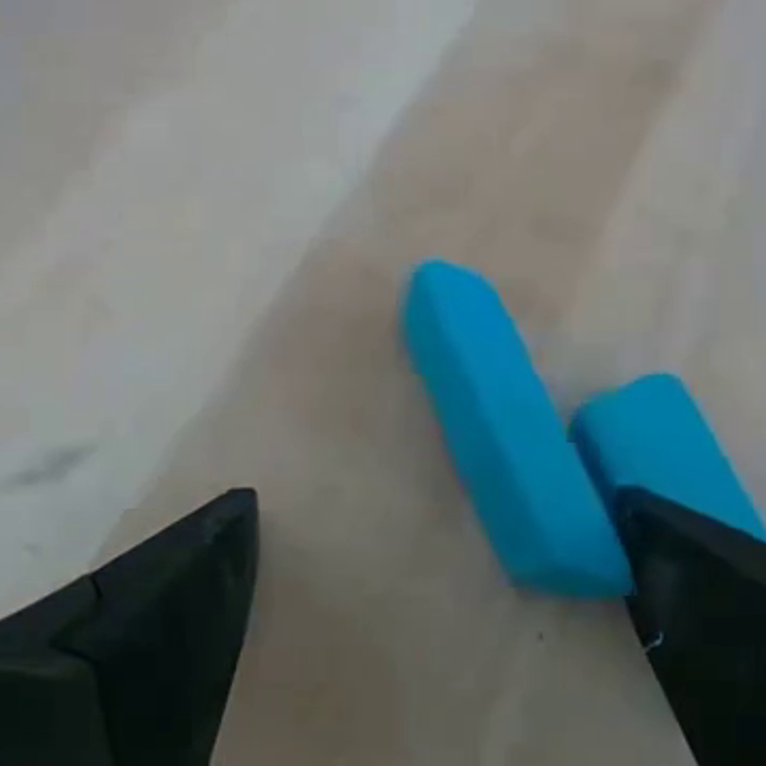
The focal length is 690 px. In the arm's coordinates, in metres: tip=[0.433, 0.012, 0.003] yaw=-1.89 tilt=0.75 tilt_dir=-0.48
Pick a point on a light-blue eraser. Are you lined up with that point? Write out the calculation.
Light-blue eraser: at (539, 507)
Where the gripper would land if it went straight down: (418, 521)
Gap right in the picture ≈ 0.012 m
Gap up in the picture ≈ -0.002 m
Picture right, in the arm's axes = (cos(yaw), sin(yaw)) = (cos(-1.89), sin(-1.89)) = (-0.314, -0.949)
Picture up, in the arm's axes = (-sin(yaw), cos(yaw)) = (0.949, -0.314)
Move = gap right × picture right + gap up × picture up = 0.012 × (-0.314, -0.949) + (-0.002) × (0.949, -0.314) = (-0.006, -0.011) m
Goal = tip + move = (0.433, 0.012) + (-0.006, -0.011) = (0.427, 0.001) m
Length of the move = √((-0.006)² + (-0.011)²) = 0.013 m
Lined up (within 0.02 m)? 0.013 < 0.02, so yes
